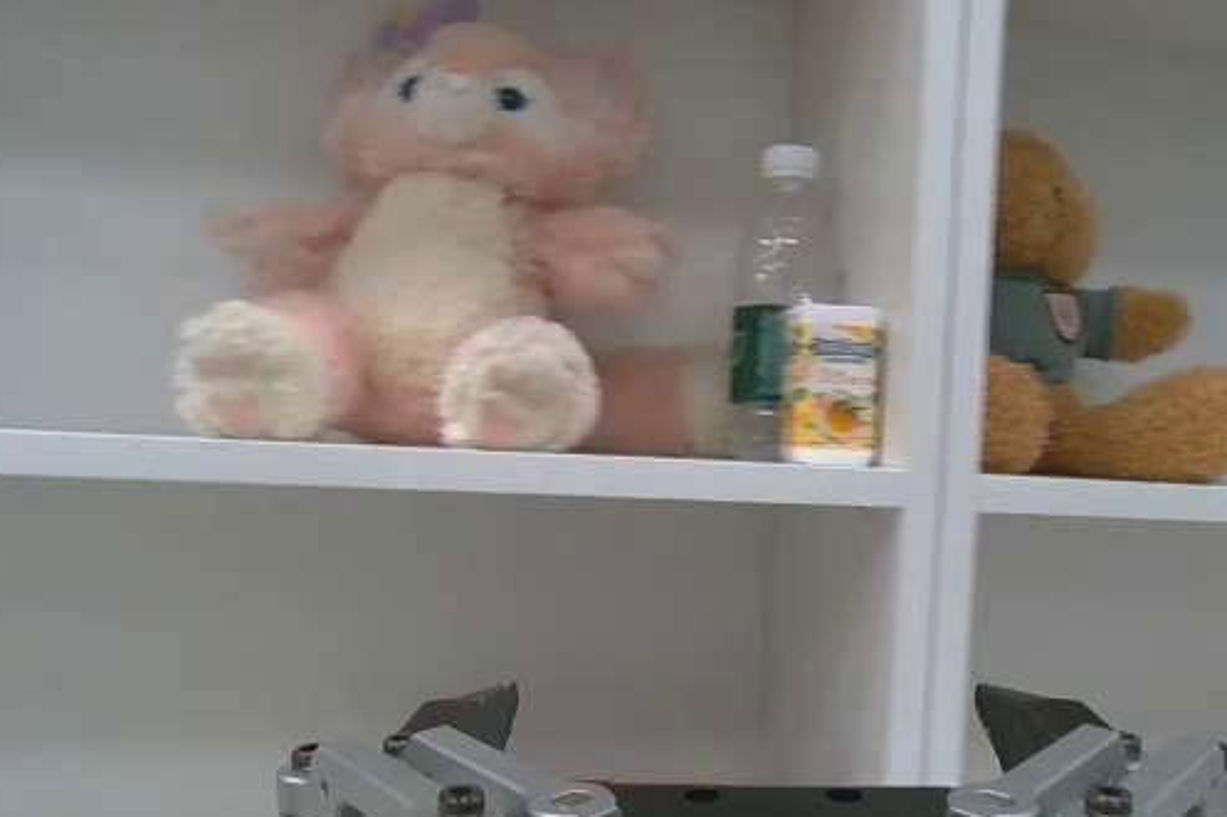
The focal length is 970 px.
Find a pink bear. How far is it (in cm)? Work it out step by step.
Position in the image: (398, 324)
Opposite edges: (222, 224), (668, 243)
Span in the image = sqrt((668 - 222)^2 + (243 - 224)^2) = 446 px
Physical span ≈ 24.3 cm
Distance = focal length * physical span / span in the image = 970 * 24.3 / 446 = 52.8 cm
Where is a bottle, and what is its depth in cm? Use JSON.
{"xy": [781, 257], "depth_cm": 54.2}
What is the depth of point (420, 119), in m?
0.527
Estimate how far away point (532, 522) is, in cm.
65.7
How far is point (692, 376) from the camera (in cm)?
61.1
